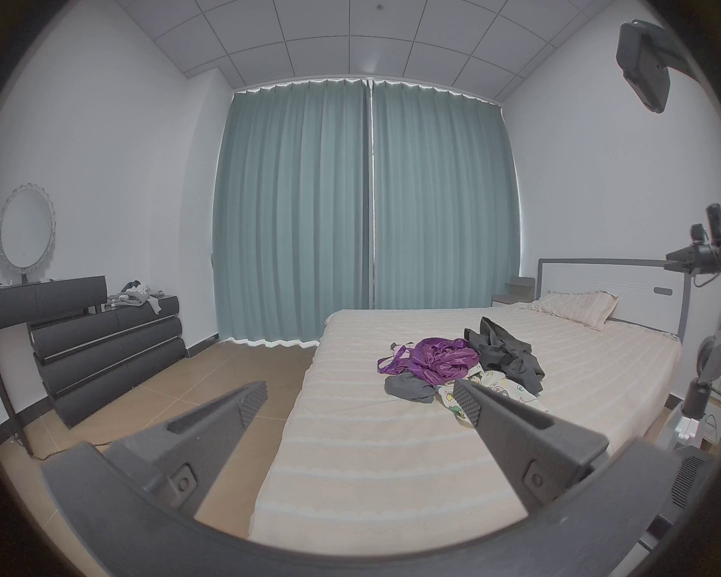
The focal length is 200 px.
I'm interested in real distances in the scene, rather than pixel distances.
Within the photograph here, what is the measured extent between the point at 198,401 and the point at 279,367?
0.67m

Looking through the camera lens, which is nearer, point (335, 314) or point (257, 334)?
point (335, 314)

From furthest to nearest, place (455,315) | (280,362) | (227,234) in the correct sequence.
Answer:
(227,234) → (280,362) → (455,315)

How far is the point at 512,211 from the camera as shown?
1.80 metres

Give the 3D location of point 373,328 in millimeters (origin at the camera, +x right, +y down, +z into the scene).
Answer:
(70, 220, 1086)

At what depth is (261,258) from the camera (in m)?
1.76

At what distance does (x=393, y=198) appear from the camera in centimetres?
173.1

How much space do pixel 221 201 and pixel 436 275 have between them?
7.421 ft

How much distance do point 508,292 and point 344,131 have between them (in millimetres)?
2453

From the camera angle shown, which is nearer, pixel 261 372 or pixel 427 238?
pixel 261 372

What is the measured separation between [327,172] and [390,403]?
6.146ft

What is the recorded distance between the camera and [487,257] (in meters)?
1.84

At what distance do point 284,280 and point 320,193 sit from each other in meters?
0.87

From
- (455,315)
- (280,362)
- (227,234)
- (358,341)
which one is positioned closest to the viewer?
(358,341)

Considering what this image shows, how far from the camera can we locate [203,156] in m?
1.35

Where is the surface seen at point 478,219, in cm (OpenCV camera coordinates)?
(120.4, -70.2, 179.1)

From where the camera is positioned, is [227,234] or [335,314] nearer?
[335,314]

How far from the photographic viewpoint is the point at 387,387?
1.681 feet

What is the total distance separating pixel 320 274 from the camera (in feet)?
5.88

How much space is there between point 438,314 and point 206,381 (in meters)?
1.72

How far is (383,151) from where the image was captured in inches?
65.72

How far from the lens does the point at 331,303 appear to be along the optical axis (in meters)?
1.83

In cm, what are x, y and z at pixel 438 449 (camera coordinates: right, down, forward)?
(15.0, 30.8, 30.1)
